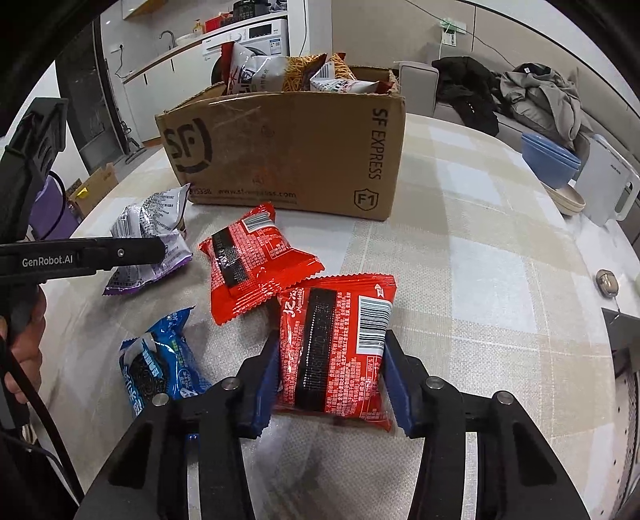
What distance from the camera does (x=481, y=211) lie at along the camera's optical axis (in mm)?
219

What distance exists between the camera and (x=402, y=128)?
13.5 centimetres

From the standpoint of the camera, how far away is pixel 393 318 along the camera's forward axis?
151 millimetres

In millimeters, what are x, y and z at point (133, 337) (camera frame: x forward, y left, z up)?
(141, 155, -47)

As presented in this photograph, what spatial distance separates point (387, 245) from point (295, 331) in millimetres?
111

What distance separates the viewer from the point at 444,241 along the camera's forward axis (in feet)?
0.63

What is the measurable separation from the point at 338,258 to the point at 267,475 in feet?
0.50

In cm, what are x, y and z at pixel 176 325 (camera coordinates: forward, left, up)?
(12.4, 9.3, -2.9)

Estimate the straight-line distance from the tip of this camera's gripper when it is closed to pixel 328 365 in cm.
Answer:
2.7

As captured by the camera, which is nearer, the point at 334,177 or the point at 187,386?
the point at 187,386

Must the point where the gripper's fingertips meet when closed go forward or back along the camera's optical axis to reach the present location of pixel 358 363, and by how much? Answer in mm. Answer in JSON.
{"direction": "back", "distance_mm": 27}

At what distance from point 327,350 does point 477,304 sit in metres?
0.12

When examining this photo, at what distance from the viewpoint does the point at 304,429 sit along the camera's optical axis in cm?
11.2

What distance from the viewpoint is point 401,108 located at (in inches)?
4.83

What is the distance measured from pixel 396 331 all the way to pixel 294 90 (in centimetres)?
21.1

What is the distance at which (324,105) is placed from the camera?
0.424 ft

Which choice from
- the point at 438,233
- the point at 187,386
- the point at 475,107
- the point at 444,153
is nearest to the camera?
the point at 187,386

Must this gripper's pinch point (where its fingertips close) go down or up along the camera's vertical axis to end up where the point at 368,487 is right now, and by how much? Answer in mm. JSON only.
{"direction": "down", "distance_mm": 71}

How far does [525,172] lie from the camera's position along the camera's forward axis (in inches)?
11.75

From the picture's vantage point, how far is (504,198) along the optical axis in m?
0.24

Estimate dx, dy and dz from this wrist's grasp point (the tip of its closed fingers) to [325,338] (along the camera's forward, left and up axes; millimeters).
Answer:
(-23, 4, 9)

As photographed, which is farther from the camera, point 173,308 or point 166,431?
point 173,308

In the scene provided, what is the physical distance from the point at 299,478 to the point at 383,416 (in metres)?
0.06

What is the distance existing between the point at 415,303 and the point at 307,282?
0.08 meters

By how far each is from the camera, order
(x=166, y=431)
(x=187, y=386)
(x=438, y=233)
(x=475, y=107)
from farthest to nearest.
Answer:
(x=475, y=107)
(x=438, y=233)
(x=187, y=386)
(x=166, y=431)

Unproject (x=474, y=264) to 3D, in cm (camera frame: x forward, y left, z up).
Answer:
(17.6, -11.6, 1.1)

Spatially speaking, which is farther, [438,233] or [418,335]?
[438,233]
